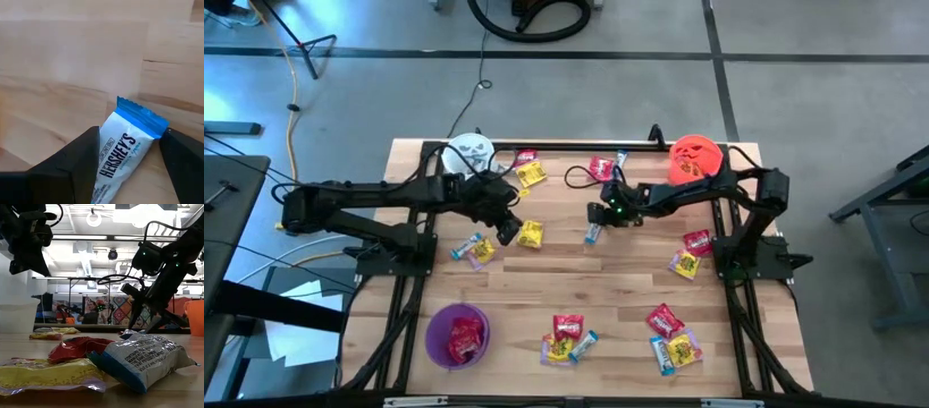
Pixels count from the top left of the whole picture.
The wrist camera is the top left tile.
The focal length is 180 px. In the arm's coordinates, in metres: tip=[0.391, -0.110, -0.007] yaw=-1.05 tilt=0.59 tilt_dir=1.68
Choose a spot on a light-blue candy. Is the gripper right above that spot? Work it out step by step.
Light-blue candy: pixel (121, 153)
Spot straight below the gripper: (134, 133)
Offset right in the image ≈ -0.001 m
Offset up in the image ≈ -0.008 m
Image right, in the arm's axes = (cos(yaw), sin(yaw)) = (cos(-1.05), sin(-1.05)) = (0.498, -0.867)
Image up, in the arm's axes = (-sin(yaw), cos(yaw)) = (0.867, 0.498)
Move = offset right * image right + offset up * image up = -0.001 * (0.498, -0.867) + (-0.008) * (0.867, 0.498) = (-0.007, -0.003) m
New position = tip + move = (0.391, -0.110) + (-0.007, -0.003) = (0.384, -0.113) m
Length of the move = sqrt((-0.007)^2 + (-0.003)^2) = 0.008 m
Lined up (within 0.02 m)? 0.008 < 0.02, so yes
